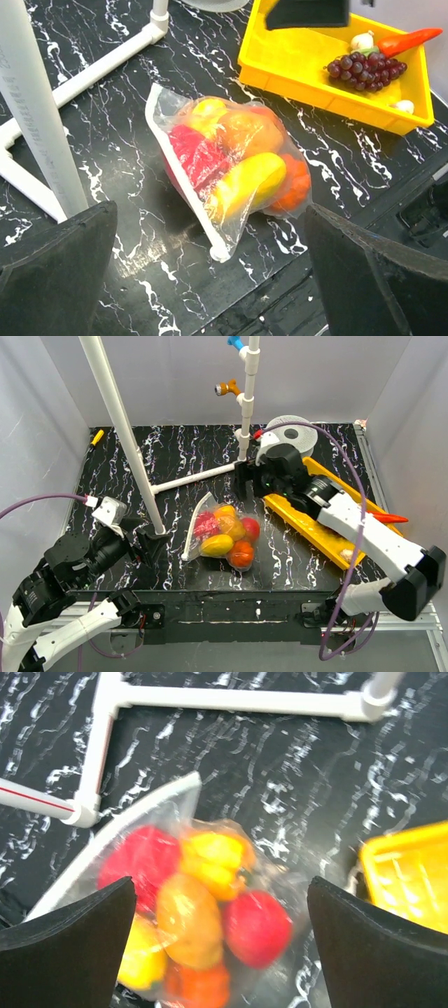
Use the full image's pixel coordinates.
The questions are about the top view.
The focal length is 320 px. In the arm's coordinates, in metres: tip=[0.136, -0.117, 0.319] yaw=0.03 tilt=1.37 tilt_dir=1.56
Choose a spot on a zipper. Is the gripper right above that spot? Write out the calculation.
Zipper: pixel (185, 180)
Where the gripper would land: (162, 296)
Offset right in the image ≈ 0.007 m
Offset up in the image ≈ 0.103 m
Image right, in the arm's axes = (cos(yaw), sin(yaw)) = (cos(0.03), sin(0.03)) = (1.000, 0.030)
Image up, in the arm's axes = (-sin(yaw), cos(yaw)) = (-0.030, 1.000)
Move = offset right × image right + offset up × image up = 0.007 × (1.000, 0.030) + 0.103 × (-0.030, 1.000) = (0.004, 0.103) m
New position = tip + move = (0.136, -0.117) + (0.004, 0.103) = (0.140, -0.014) m
Distance to move = √(0.004² + 0.103²) = 0.103 m
Lined up (within 0.02 m)? 0.103 ≥ 0.02, so no
